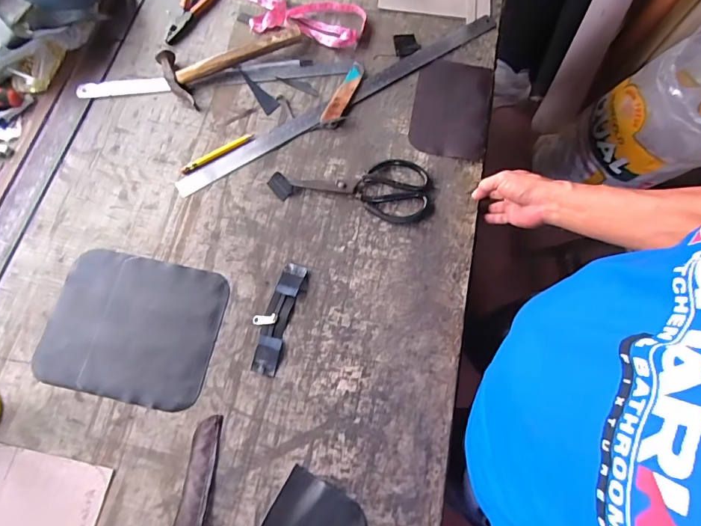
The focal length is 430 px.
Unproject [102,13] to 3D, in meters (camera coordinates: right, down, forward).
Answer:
(-0.430, -0.431, 0.710)

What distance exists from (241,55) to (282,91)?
3.78 inches

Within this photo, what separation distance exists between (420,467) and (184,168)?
1.802 ft

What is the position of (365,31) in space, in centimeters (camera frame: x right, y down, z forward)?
(2.7, -42.2, 76.0)

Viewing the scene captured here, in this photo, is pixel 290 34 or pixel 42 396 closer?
pixel 42 396

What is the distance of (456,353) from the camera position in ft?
1.979

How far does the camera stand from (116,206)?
64.8 centimetres

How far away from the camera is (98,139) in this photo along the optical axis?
682 mm

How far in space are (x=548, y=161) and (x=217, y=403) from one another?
4.030 ft

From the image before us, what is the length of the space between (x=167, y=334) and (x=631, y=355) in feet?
1.729

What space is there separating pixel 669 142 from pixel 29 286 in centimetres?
139.3

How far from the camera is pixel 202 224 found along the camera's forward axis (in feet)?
2.113

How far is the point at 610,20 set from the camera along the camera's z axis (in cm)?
147.2

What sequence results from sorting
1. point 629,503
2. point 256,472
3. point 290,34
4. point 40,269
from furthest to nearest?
point 290,34 > point 40,269 > point 256,472 > point 629,503

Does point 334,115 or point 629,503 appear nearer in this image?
point 629,503

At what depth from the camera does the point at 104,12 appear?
0.717 metres

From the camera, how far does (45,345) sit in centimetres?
57.9

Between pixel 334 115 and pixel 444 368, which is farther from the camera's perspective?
pixel 334 115

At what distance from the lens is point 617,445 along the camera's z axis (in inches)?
9.84

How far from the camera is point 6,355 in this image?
0.578 m

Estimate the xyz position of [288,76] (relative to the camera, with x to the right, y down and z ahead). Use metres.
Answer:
(-0.110, -0.326, 0.732)

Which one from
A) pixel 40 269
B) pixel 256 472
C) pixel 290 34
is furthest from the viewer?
pixel 290 34

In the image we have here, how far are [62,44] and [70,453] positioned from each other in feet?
2.157
